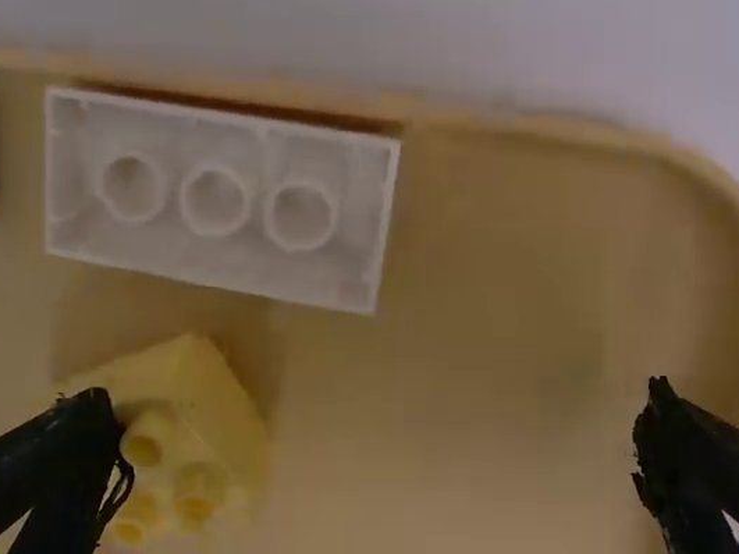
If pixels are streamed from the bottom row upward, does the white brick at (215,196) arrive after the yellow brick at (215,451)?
Yes.
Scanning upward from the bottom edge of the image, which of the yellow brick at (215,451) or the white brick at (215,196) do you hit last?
The white brick.
